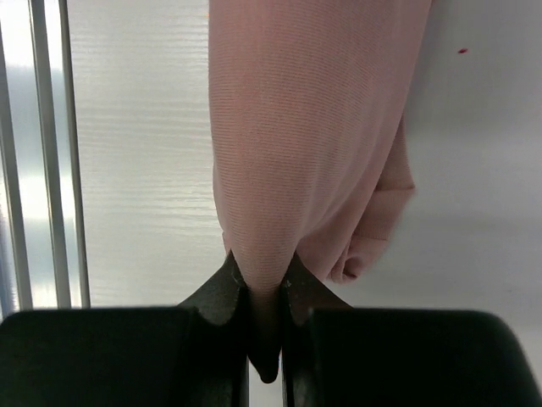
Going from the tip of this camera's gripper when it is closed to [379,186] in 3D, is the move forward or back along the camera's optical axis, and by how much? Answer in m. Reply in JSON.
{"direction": "forward", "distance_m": 0.021}

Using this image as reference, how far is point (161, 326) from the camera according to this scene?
0.033 m

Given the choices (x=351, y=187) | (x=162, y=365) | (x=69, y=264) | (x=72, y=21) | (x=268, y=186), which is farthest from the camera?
(x=69, y=264)

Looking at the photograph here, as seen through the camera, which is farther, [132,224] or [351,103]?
[132,224]

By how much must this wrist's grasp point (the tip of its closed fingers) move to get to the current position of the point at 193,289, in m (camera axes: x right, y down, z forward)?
(-0.044, 0.031, 0.052)

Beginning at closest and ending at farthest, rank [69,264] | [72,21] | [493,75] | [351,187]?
1. [351,187]
2. [493,75]
3. [72,21]
4. [69,264]

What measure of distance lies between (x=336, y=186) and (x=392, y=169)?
0.223 feet

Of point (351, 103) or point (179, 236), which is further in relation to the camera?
point (179, 236)

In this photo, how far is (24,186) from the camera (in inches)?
8.18

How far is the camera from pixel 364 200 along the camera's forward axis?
6.22 inches

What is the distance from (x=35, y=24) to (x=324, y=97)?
7.60 inches

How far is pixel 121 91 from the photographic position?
188 mm

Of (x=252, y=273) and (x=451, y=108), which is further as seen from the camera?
(x=451, y=108)

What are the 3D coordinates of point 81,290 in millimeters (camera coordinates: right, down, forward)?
(-122, 56, 214)

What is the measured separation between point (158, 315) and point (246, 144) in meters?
0.062

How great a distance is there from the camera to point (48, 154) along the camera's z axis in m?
0.201

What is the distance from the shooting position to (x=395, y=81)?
0.434 feet

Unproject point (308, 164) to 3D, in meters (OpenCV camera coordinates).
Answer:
(0.011, -0.011, 0.092)

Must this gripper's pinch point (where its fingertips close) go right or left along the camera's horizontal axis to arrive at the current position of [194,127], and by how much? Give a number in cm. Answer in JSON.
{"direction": "left", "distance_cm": 4.0}

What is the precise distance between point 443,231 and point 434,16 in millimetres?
105

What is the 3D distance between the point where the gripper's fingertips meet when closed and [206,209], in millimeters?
57

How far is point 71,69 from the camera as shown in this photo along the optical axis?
0.190 meters

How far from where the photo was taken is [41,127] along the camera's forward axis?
19.9cm

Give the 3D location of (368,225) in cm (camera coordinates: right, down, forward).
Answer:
(5.2, 1.1, 17.4)

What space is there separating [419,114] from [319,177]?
96 mm

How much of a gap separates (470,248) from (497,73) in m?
0.086

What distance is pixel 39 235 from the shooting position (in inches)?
8.33
